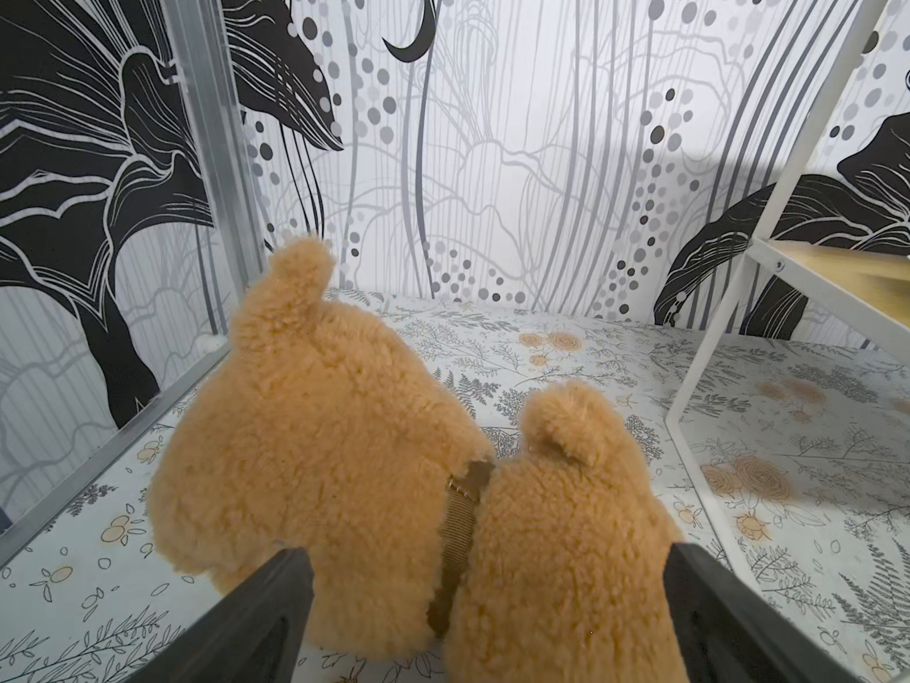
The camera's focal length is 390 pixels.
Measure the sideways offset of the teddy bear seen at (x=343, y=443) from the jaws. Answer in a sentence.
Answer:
The left/right displacement of the teddy bear seen at (x=343, y=443) relative to the tool tip is 5.2 cm left.
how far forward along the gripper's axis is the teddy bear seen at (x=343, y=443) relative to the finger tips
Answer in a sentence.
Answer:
The remaining forward travel before the fingers are even with the teddy bear seen at (x=343, y=443) is 5.2 cm.
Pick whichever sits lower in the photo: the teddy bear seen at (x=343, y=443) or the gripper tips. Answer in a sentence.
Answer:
In the photo, the gripper tips appear lower than the teddy bear seen at (x=343, y=443).
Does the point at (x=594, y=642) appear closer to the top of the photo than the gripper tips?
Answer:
No.
